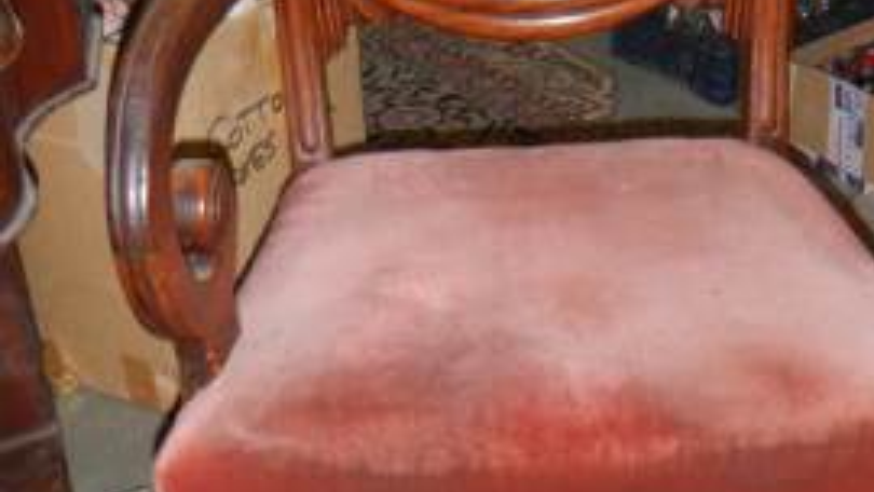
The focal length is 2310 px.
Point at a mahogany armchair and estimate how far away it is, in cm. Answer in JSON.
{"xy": [555, 247], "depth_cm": 164.3}
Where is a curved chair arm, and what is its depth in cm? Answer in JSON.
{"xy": [153, 79], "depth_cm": 143.6}
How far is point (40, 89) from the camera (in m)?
1.655
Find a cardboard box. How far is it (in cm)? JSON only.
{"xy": [79, 202], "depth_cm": 215.4}
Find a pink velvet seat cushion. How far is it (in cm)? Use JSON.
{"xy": [568, 360], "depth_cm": 151.8}
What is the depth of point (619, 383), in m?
1.502
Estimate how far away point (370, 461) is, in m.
1.477
